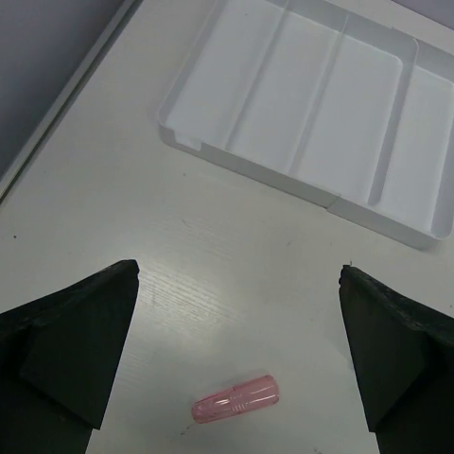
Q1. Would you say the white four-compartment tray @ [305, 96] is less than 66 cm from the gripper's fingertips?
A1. Yes

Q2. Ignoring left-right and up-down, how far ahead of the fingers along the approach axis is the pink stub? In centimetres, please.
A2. For the fingertips to be even with the pink stub, the arm must advance 2.5 cm.

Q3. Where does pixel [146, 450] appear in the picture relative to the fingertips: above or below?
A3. In the picture, pixel [146, 450] is below the fingertips.

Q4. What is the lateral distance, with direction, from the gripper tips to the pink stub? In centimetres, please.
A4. Laterally, the pink stub lies away from the gripper tips by 1.3 cm right.

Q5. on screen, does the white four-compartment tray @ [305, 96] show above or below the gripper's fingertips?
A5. In the 2D image, the white four-compartment tray @ [305, 96] is above the gripper's fingertips.

